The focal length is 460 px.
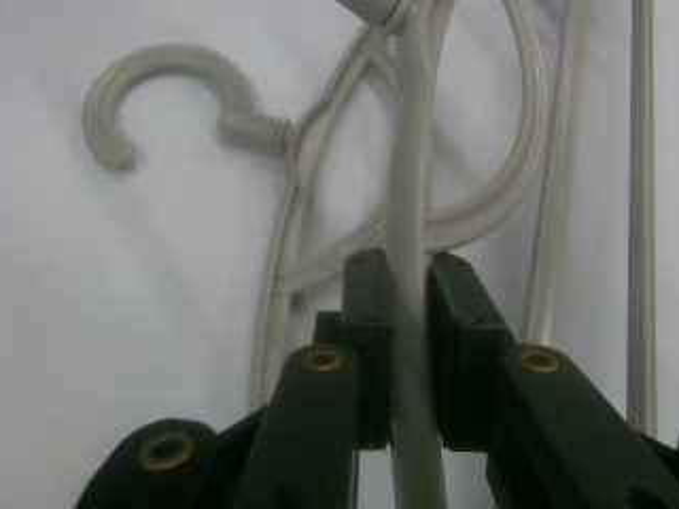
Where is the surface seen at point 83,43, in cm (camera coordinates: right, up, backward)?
(-10.8, 9.0, -20.0)

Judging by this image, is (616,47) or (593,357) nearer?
(593,357)

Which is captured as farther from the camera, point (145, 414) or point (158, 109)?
point (158, 109)

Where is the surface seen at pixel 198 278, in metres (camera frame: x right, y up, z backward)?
(-0.050, -0.009, -0.166)

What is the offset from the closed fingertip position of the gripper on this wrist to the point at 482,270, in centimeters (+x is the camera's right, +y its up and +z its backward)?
(4.1, 0.0, -6.3)

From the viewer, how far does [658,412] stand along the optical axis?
0.159 metres

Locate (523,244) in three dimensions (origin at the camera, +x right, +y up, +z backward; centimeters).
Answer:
(7.3, 0.4, -18.0)

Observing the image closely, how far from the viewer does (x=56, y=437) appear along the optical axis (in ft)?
0.472

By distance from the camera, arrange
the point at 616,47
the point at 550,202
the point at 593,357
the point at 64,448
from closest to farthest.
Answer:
the point at 64,448
the point at 593,357
the point at 550,202
the point at 616,47

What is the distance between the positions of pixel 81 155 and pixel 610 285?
21.1 centimetres

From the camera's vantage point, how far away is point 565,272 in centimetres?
17.7

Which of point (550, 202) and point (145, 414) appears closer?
point (145, 414)

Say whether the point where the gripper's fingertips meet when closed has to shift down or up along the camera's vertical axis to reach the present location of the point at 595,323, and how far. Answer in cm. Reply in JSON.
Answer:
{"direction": "down", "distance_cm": 2.0}

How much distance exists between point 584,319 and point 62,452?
0.182 metres

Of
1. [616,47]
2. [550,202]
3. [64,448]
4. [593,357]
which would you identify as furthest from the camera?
[616,47]

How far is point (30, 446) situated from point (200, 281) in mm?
70

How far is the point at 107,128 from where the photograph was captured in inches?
7.12

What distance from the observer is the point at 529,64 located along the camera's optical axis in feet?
0.678

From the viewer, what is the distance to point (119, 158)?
17.6 cm

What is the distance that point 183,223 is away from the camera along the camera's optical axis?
173mm

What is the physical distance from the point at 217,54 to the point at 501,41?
134 mm

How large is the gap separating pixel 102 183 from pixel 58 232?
2.4cm

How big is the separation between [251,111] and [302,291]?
0.250 feet

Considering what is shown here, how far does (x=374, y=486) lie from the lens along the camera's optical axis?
143 mm

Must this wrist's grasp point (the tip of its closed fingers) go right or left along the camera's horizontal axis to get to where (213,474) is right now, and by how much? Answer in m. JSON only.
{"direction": "left", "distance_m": 0.028}

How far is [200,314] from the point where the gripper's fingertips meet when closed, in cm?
8.0

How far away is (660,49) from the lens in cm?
22.7
